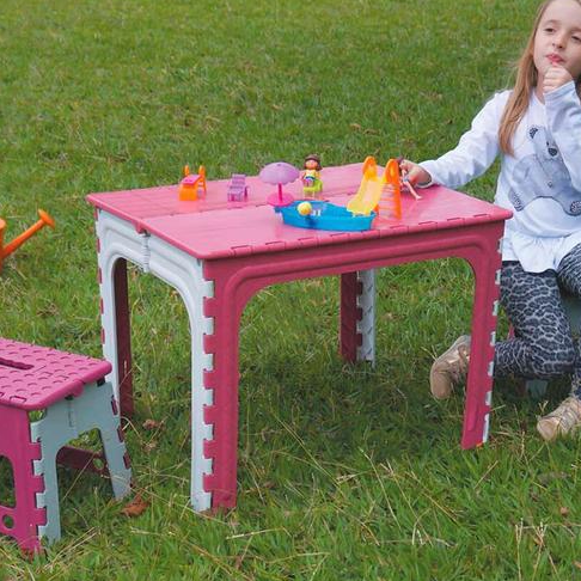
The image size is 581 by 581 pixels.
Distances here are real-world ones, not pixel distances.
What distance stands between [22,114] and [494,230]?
4.79m

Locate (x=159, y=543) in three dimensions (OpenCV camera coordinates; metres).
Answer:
(-0.33, 0.64, 3.01)

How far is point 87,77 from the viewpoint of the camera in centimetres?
827

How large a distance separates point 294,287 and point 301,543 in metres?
1.90

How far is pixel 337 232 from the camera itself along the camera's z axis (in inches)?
121

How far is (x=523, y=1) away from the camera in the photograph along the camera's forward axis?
1073 centimetres

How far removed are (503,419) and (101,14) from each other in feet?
24.5

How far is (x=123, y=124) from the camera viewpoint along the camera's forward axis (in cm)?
720

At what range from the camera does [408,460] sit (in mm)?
3402

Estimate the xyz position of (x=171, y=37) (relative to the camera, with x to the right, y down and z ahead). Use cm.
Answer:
(-93, -197, 937)

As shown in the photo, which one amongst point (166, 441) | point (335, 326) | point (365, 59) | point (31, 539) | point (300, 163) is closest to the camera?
point (31, 539)

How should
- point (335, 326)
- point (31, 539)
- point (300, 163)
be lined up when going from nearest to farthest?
point (31, 539), point (335, 326), point (300, 163)

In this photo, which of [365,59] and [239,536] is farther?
[365,59]

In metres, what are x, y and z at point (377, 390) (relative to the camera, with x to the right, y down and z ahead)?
(0.28, 0.32, 3.90)

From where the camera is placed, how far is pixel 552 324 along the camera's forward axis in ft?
11.7

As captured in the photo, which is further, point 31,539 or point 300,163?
point 300,163

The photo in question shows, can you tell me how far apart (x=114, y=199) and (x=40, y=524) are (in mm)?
969

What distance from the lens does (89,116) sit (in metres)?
7.38

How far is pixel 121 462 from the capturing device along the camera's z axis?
323cm

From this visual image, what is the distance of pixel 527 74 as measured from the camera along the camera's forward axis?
3737 mm

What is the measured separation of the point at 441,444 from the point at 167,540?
0.91 m

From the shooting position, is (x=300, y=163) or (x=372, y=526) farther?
(x=300, y=163)

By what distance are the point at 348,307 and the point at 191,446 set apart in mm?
969
